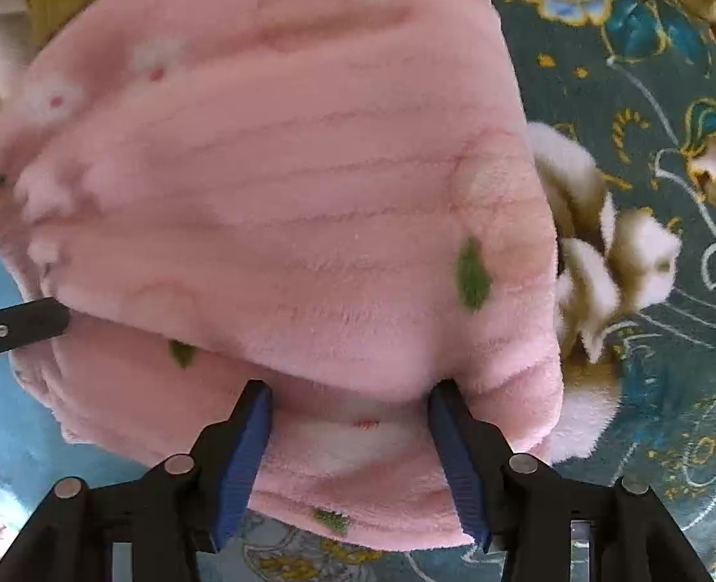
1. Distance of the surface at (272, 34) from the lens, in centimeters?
around 11 centimeters
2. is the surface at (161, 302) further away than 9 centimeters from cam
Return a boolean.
true
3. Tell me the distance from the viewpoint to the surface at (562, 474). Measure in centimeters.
around 17 centimeters
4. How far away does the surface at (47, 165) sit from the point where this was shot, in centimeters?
around 14 centimeters
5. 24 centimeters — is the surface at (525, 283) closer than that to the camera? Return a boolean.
true
